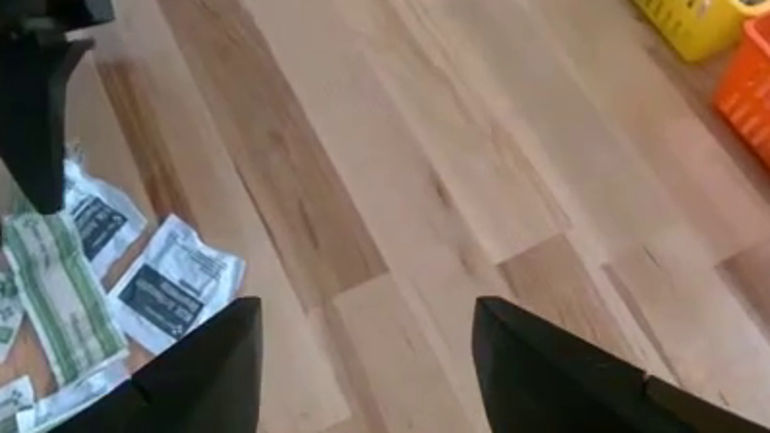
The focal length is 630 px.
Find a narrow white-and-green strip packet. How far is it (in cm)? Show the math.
Location: (59, 283)
Endpoints: (25, 307), (96, 277)
Size in pixels = √((96 − 25)² + (307 − 277)²) = 77 px
True size ≈ 3.4 cm
Distance = focal length × true size ÷ size in pixels = 630 × 3.4 ÷ 77 = 27.8 cm
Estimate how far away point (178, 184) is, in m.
0.31
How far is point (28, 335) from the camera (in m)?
0.28
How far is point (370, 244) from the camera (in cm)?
29.3
